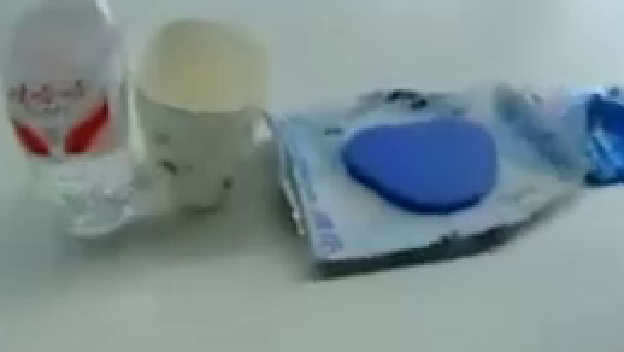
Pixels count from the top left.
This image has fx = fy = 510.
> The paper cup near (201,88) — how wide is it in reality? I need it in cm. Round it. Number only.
6
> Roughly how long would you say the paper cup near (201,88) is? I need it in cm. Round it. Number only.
9
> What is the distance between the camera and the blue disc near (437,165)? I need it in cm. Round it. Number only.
31
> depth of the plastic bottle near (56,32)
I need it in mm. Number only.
168
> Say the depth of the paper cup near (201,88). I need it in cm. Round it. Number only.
25
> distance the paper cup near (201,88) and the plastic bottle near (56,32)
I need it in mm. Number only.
89
